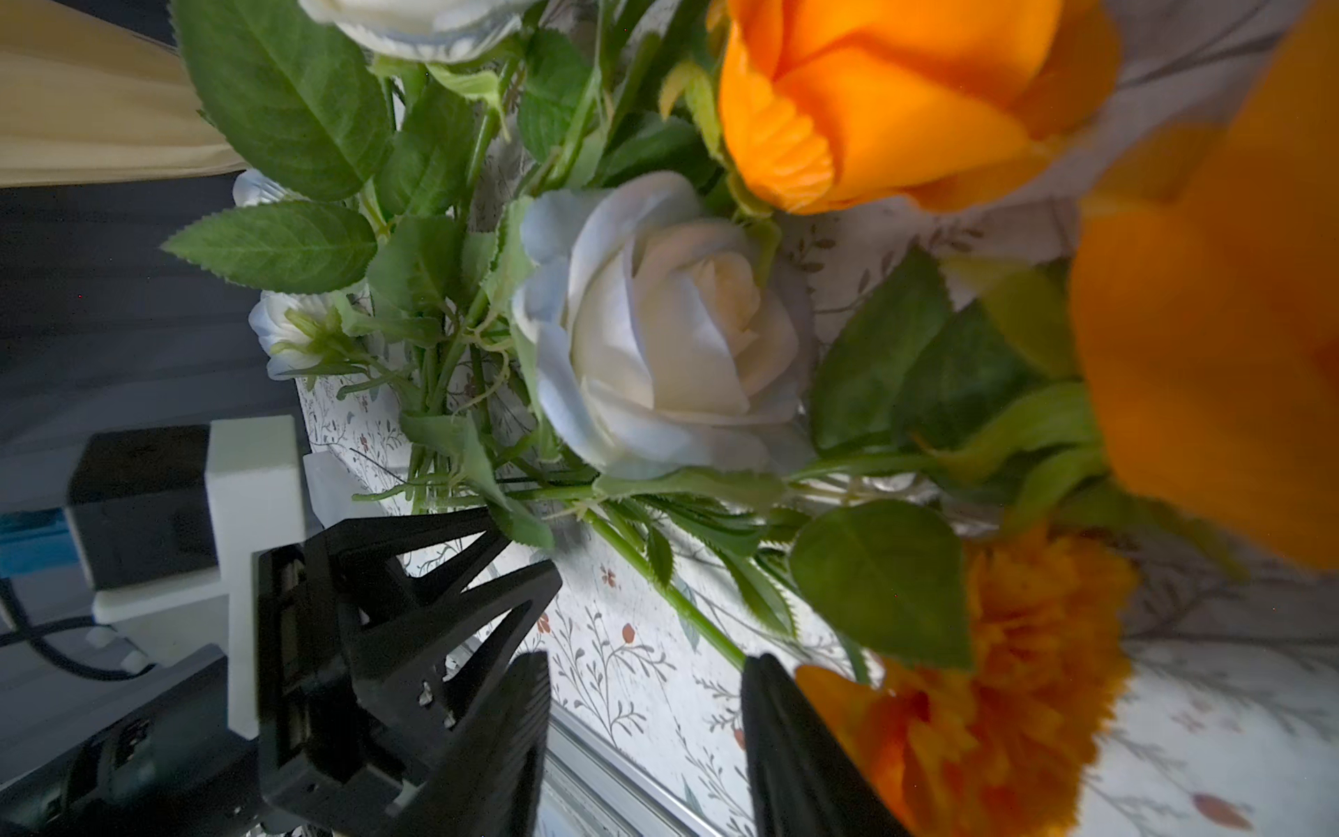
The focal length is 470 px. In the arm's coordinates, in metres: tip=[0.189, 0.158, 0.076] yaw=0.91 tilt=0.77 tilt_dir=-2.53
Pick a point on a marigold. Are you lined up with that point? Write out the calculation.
Marigold: pixel (1015, 653)
Going straight down, the gripper lands at: (785, 561)
Offset right in the picture ≈ 0.053 m
Offset up in the picture ≈ 0.012 m, ignoring height (the point only appears below the landing spot because of the viewpoint)
Picture right, in the arm's axes = (cos(yaw), sin(yaw)) = (cos(0.91), sin(0.91)) = (0.614, 0.790)
Picture up, in the arm's axes = (-sin(yaw), cos(yaw)) = (-0.790, 0.614)
Move = offset right × picture right + offset up × picture up = 0.053 × (0.614, 0.790) + 0.012 × (-0.790, 0.614) = (0.023, 0.049) m
Goal = tip + move = (0.189, 0.158) + (0.023, 0.049) = (0.212, 0.207) m
Distance to move = √(0.023² + 0.049²) = 0.054 m
Lined up (within 0.02 m)? 0.054 ≥ 0.02, so no
